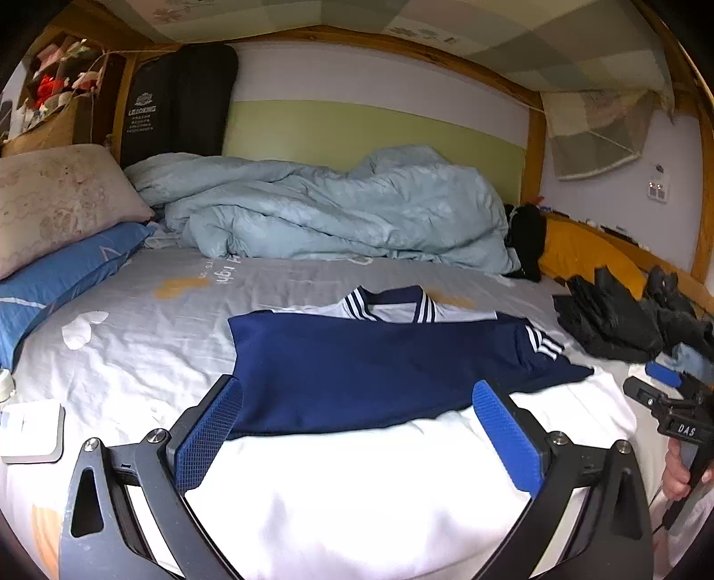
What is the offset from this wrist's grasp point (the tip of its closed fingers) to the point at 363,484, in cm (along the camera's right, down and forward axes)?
(0.7, 11.7, 5.6)

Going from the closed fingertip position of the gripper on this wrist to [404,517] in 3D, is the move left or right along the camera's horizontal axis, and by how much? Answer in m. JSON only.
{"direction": "right", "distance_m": 0.039}

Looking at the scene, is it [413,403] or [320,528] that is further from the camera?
[413,403]

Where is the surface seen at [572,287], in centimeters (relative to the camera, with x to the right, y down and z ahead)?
(48.1, -2.4, 46.7)

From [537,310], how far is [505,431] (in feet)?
2.11

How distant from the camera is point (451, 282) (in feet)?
2.29

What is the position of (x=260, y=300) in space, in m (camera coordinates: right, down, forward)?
(-0.183, 0.004, 0.509)

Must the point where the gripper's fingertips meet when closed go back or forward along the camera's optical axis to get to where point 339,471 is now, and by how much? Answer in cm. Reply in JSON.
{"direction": "forward", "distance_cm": 6.4}

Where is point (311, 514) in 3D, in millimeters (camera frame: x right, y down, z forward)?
(-34, 166, 160)

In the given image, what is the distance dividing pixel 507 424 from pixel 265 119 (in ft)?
3.80

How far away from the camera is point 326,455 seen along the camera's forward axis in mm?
206

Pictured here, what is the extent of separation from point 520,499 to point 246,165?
950 millimetres

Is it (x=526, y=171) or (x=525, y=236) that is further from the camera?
(x=526, y=171)

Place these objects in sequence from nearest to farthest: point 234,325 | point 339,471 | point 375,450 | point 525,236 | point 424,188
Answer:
point 339,471 → point 375,450 → point 234,325 → point 424,188 → point 525,236

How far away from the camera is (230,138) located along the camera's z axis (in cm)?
87.1

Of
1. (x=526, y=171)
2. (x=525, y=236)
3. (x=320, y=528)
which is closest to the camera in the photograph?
(x=320, y=528)

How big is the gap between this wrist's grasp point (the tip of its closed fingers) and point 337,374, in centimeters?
17.2

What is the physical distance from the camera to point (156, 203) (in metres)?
0.68

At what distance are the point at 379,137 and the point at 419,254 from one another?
0.55 m

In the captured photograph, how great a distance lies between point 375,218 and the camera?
745 mm

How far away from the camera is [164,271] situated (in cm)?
55.9

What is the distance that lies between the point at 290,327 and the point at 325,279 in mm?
301

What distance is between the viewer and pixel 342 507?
0.17m

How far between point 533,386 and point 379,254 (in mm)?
567

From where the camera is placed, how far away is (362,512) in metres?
0.16

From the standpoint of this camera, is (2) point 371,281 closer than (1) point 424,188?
Yes

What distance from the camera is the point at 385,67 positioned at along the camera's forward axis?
0.84m
